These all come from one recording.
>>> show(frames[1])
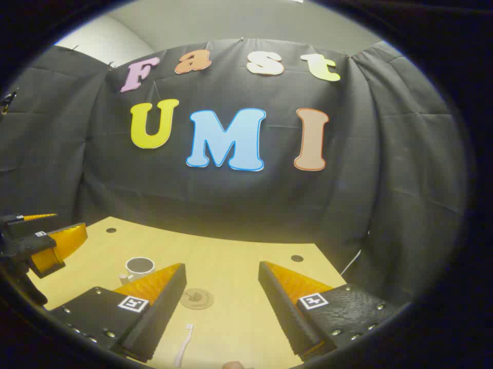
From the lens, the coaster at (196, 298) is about 317 mm away.
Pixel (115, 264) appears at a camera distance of 340 mm.
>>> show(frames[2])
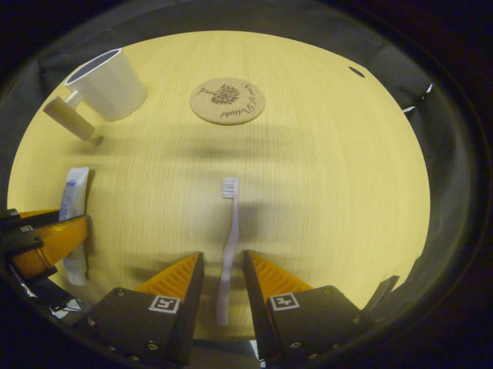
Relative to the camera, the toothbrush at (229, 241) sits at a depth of 137 mm.
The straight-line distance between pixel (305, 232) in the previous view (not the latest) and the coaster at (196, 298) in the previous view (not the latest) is 551 mm.
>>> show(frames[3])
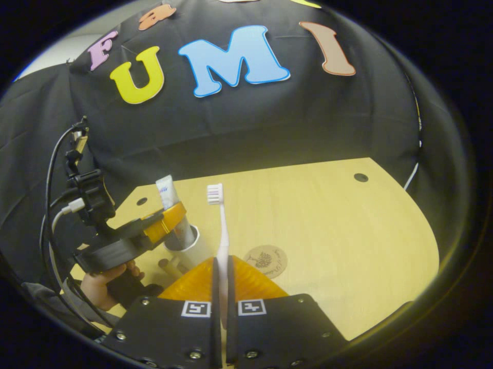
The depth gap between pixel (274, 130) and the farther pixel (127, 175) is 208 mm.
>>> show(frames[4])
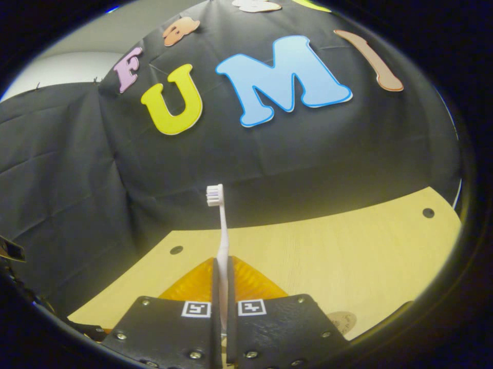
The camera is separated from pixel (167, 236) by 611 mm.
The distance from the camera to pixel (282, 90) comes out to 388 mm.
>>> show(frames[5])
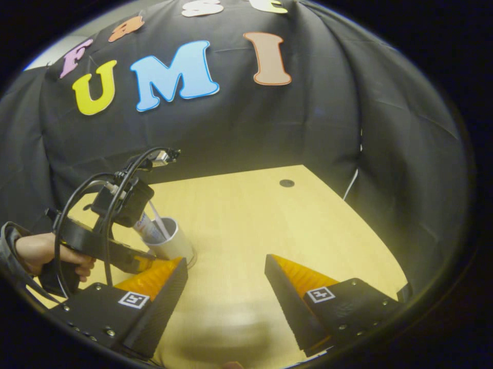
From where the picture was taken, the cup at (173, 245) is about 241 mm away.
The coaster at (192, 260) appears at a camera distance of 291 mm.
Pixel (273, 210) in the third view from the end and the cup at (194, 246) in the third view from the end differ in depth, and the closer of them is the cup at (194, 246) in the third view from the end.
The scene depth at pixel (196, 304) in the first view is 292 mm.
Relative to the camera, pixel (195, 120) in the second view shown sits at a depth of 161 mm.
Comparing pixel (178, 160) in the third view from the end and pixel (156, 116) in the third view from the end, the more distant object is pixel (178, 160) in the third view from the end.
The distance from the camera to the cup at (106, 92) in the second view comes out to 94 mm.
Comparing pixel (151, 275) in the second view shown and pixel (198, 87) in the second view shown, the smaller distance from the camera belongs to pixel (151, 275) in the second view shown.
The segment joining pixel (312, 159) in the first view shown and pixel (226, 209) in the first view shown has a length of 439 mm.
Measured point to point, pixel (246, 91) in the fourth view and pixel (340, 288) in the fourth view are 611 mm apart.
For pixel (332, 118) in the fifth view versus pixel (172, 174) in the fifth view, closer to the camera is pixel (332, 118) in the fifth view.
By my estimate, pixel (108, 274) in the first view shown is 283 mm from the camera.
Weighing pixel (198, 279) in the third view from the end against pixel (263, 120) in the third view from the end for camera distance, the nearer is pixel (198, 279) in the third view from the end.
